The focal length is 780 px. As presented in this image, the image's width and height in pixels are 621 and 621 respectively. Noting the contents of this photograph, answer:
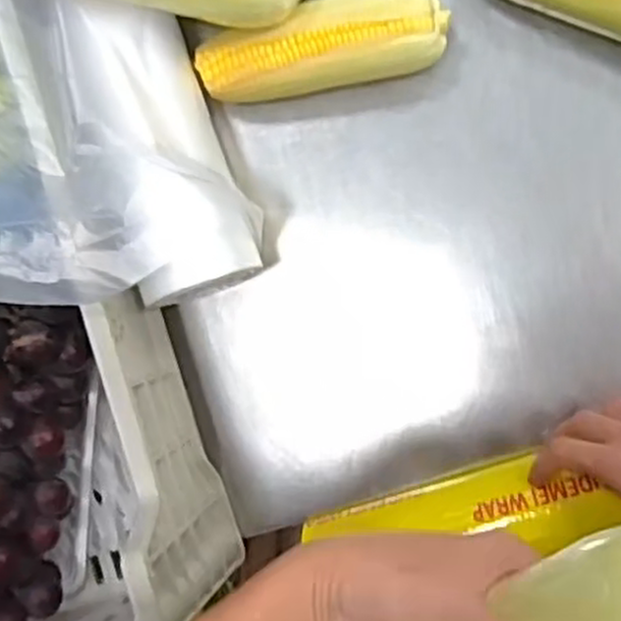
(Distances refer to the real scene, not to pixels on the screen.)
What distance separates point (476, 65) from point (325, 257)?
0.18 meters

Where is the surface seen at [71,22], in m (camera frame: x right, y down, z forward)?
(-0.157, -0.191, 0.507)

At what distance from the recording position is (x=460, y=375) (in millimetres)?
573

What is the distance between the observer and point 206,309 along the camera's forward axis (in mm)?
606

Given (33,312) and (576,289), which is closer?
(33,312)

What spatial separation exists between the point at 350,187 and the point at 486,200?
0.330ft

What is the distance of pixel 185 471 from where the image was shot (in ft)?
1.84

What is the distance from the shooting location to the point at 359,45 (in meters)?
0.52

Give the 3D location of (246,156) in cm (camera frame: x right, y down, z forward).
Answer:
(-4.9, -12.0, 59.6)

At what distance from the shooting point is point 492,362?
56.5 cm

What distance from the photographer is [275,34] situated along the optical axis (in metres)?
0.53

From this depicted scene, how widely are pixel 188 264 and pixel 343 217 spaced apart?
0.415 ft

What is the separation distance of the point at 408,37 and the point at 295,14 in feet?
0.26

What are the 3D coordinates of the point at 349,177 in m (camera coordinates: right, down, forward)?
(0.030, -0.100, 0.575)

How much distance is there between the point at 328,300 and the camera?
0.59 metres

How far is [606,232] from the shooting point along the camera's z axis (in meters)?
0.54

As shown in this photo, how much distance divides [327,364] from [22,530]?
0.23 metres

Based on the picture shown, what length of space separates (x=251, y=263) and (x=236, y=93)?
0.399 ft

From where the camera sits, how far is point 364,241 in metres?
0.58

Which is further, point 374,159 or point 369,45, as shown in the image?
point 374,159

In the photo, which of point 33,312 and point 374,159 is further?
point 374,159
